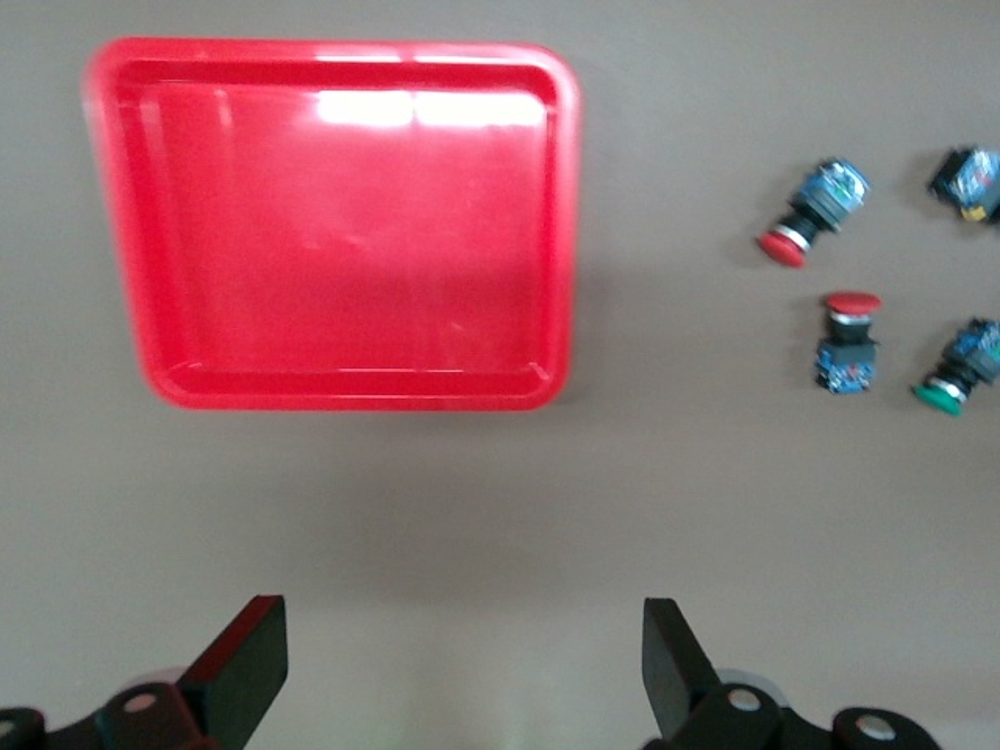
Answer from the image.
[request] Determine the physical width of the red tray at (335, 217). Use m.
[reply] 0.333 m
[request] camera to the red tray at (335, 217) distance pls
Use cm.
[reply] 46.2 cm
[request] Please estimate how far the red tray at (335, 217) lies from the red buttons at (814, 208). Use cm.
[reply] 35.9 cm
